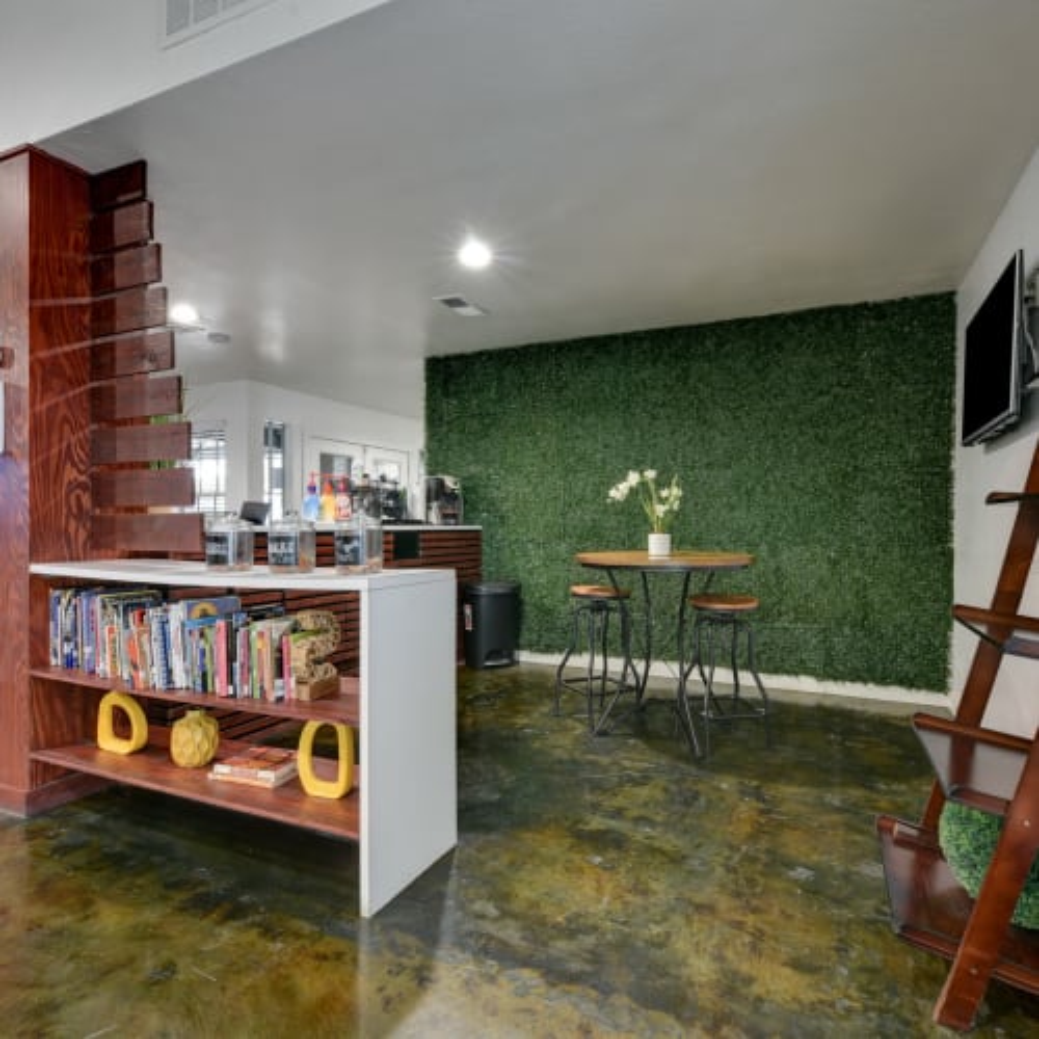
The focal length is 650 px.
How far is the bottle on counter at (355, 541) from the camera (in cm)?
207.4
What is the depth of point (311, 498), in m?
3.84
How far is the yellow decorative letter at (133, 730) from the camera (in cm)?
248.0
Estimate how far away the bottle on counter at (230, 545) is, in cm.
223.0
